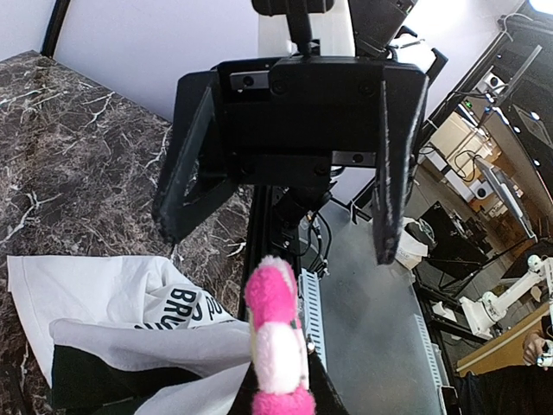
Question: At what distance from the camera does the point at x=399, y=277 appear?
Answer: ~30.7 inches

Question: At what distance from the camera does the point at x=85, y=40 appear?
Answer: ~23.2 inches

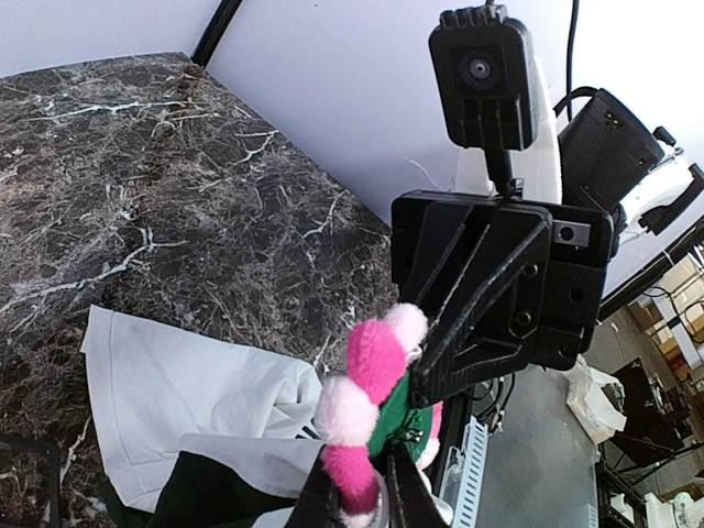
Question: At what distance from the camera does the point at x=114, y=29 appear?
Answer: ~18.5 inches

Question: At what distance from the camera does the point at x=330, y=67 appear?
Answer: ~25.9 inches

